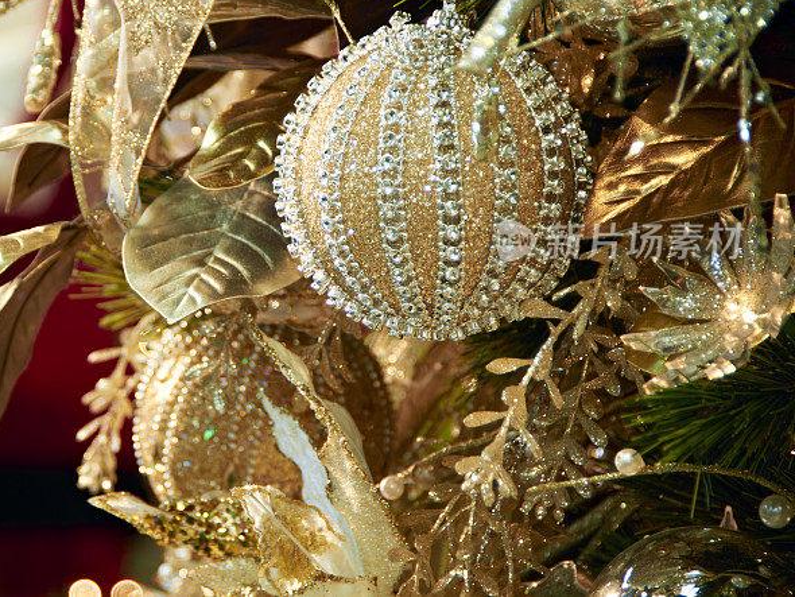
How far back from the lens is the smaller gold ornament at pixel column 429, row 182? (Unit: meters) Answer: around 0.437 meters
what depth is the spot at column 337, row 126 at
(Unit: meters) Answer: around 0.449 meters
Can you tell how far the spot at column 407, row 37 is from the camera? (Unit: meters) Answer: around 0.452 meters
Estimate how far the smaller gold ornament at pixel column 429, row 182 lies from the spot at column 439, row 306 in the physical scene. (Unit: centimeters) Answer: around 4.1 centimeters
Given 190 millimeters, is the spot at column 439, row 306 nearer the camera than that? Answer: no
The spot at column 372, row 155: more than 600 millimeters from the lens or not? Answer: no
